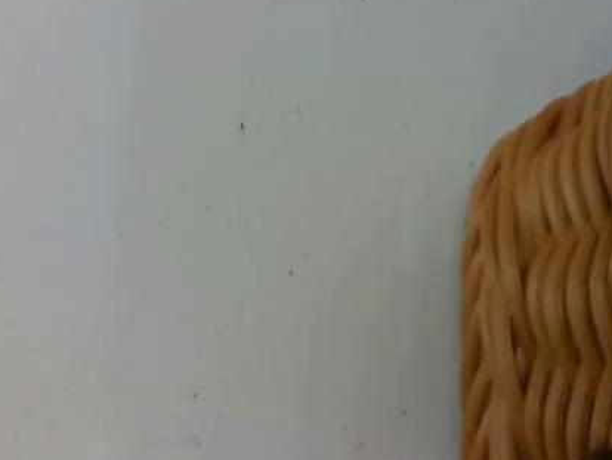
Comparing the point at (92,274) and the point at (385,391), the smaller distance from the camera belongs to the point at (92,274).
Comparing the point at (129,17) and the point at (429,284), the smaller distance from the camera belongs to the point at (129,17).
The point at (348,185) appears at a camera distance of 0.16 meters.
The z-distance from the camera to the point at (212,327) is 0.15 meters.
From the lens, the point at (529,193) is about 0.15 meters away.
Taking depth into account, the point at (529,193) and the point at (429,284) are 0.03 meters apart.
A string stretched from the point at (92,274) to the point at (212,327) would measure 0.02 meters.
